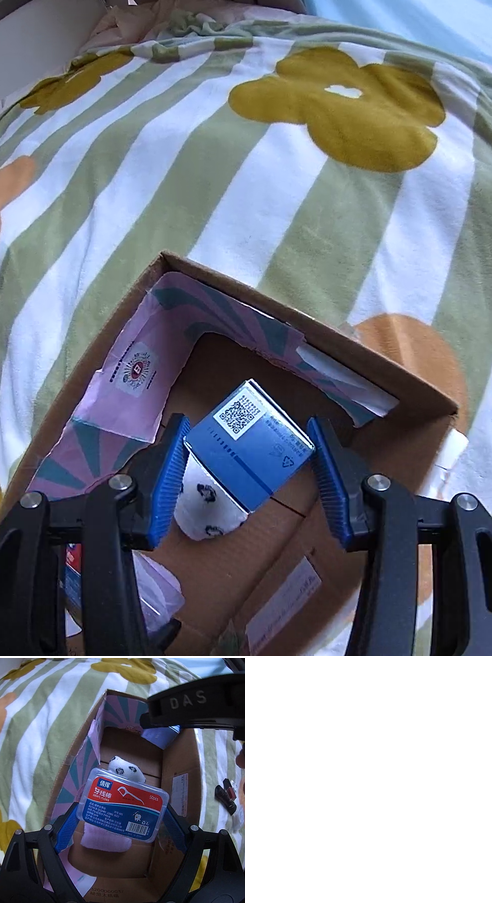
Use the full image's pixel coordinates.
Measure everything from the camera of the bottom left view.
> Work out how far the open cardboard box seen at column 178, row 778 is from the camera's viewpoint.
0.173 metres
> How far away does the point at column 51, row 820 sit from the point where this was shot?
0.097 metres
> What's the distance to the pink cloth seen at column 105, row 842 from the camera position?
0.151 metres
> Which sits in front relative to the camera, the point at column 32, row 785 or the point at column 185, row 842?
the point at column 185, row 842
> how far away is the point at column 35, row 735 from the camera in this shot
0.189 metres
